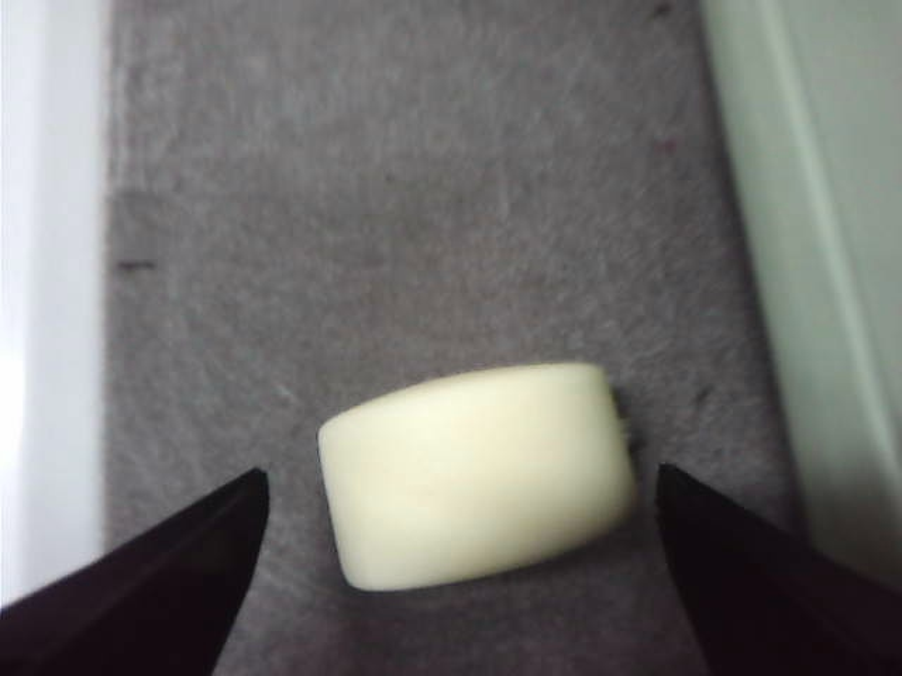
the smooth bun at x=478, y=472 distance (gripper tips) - 0.01 m.
